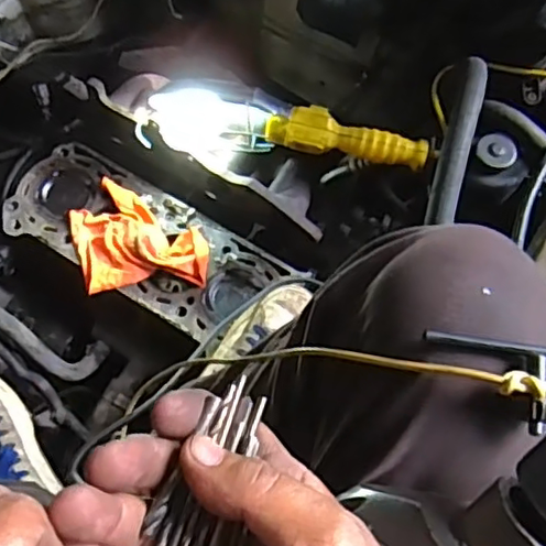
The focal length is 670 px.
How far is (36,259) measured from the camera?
0.874 meters

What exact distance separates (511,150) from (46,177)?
557 millimetres

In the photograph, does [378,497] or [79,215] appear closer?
[378,497]

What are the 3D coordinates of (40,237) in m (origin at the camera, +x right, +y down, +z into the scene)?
(-0.284, -0.044, 0.810)

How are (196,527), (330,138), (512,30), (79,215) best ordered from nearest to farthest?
(196,527), (512,30), (330,138), (79,215)

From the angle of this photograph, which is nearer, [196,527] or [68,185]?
[196,527]

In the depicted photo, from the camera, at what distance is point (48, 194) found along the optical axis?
2.767ft

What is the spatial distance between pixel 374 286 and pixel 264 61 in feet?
2.300

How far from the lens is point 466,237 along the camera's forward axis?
0.346 m

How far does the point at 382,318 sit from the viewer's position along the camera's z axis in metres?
0.339

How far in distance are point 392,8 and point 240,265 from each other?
1.137 feet

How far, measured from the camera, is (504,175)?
0.688 metres

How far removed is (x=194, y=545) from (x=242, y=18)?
2.735ft

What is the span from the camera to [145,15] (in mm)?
936

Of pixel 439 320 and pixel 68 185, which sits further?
pixel 68 185

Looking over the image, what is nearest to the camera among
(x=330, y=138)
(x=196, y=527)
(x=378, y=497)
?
(x=196, y=527)

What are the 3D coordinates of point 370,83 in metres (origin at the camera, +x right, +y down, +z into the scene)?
(0.133, -0.261, 0.916)

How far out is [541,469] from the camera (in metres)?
0.246

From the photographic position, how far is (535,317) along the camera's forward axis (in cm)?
33.0

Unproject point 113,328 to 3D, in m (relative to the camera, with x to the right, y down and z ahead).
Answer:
(-0.202, 0.070, 0.849)

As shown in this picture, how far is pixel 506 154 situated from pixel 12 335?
0.592 m

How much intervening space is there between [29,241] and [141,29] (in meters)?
0.343

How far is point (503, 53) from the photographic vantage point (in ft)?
2.151
